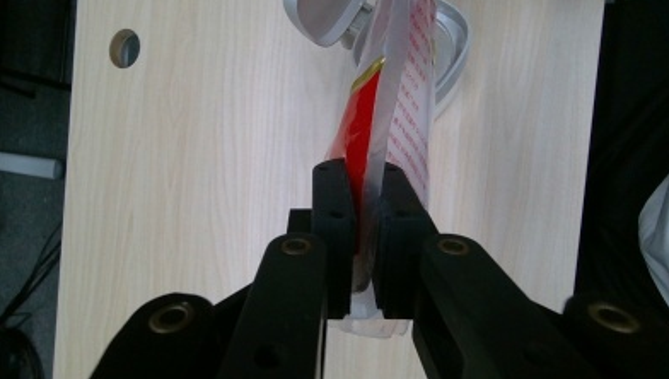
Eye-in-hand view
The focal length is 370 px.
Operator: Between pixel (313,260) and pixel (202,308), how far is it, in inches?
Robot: The distance separating pixel (202,308) and pixel (313,260) is roughly 0.9 in.
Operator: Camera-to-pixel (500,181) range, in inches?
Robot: Pixel (500,181) sits 13.4 in from the camera.
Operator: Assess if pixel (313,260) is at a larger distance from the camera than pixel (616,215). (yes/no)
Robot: no
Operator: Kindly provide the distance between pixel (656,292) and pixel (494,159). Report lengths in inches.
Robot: Taking depth into account, pixel (656,292) and pixel (494,159) are 8.2 in apart.
